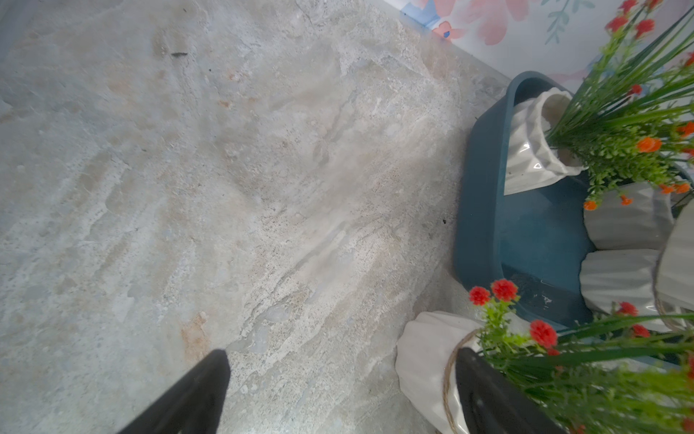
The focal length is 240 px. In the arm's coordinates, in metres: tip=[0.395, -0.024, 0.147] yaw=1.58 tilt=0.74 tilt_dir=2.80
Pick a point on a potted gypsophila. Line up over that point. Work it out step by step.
Potted gypsophila: at (594, 396)
Where the gripper would land: (298, 312)
Offset right in the picture ≈ 0.117 m
Offset up in the picture ≈ -0.021 m
Picture right, in the arm's axes = (cos(yaw), sin(yaw)) = (cos(1.58), sin(1.58)) = (-0.009, 1.000)
Picture up, in the arm's axes = (-sin(yaw), cos(yaw)) = (-1.000, -0.009)
Move = offset right * picture right + offset up * picture up = 0.117 * (-0.009, 1.000) + (-0.021) * (-1.000, -0.009) = (0.020, 0.117) m
New position = tip + move = (0.395, -0.024) + (0.020, 0.117) = (0.415, 0.093) m
Distance to move = sqrt(0.020^2 + 0.117^2) = 0.119 m
Lined up before moving (within 0.02 m)? 0.119 >= 0.02, so no
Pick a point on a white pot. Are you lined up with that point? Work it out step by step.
White pot: at (536, 166)
Where the gripper would land: (298, 312)
Offset right in the picture ≈ 0.227 m
Offset up in the picture ≈ 0.132 m
Picture right, in the arm's axes = (cos(yaw), sin(yaw)) = (cos(1.58), sin(1.58)) = (-0.009, 1.000)
Picture up, in the arm's axes = (-sin(yaw), cos(yaw)) = (-1.000, -0.009)
Move = offset right * picture right + offset up * picture up = 0.227 * (-0.009, 1.000) + 0.132 * (-1.000, -0.009) = (-0.134, 0.226) m
New position = tip + move = (0.395, -0.024) + (-0.134, 0.226) = (0.261, 0.202) m
Distance to move = sqrt((-0.134)^2 + 0.226^2) = 0.263 m
Lined up (within 0.02 m)? 0.263 >= 0.02, so no
